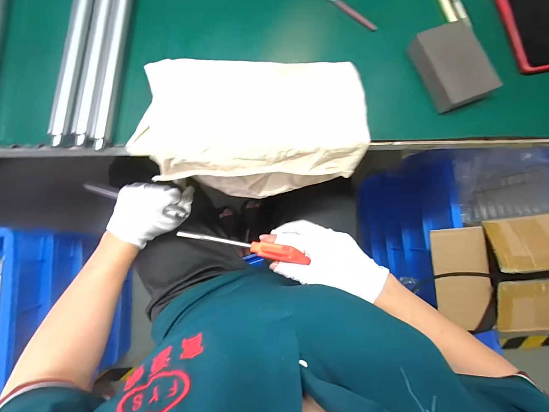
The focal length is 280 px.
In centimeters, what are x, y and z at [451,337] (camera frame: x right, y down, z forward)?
(20.1, 14.9, 31.6)

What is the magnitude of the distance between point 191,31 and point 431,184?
603mm

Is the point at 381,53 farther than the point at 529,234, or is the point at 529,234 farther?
the point at 529,234

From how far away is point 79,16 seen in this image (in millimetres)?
313

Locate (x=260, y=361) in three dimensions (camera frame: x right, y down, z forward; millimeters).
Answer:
(-10, 110, 198)

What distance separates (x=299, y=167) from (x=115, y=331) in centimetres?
40.8

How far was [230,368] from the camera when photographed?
0.645 feet

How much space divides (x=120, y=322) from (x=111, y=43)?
1.366 ft

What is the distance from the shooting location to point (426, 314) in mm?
321

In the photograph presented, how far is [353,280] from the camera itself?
0.33m

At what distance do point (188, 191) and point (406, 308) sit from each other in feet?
1.07

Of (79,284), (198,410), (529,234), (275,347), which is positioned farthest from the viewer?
(529,234)

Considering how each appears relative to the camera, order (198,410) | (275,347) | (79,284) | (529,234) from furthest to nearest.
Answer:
1. (529,234)
2. (79,284)
3. (275,347)
4. (198,410)

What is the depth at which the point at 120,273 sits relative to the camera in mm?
375

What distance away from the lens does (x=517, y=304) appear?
472mm

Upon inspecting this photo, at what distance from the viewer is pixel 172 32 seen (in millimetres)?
341

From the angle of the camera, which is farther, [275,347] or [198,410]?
[275,347]

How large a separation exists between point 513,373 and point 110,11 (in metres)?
0.59

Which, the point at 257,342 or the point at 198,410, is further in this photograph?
the point at 257,342

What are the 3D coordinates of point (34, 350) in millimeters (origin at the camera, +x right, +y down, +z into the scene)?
(-250, 150, 289)

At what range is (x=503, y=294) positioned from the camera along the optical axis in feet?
1.56

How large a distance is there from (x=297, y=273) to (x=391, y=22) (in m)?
0.33

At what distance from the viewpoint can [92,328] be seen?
324 millimetres
